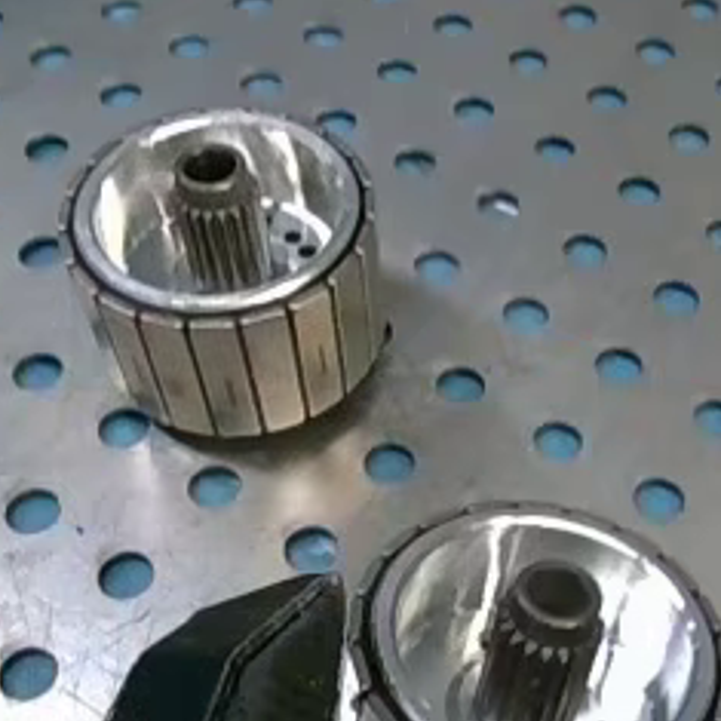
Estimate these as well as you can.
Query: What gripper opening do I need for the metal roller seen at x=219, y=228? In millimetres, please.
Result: 34 mm
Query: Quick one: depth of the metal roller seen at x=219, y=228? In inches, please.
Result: 5.5 in
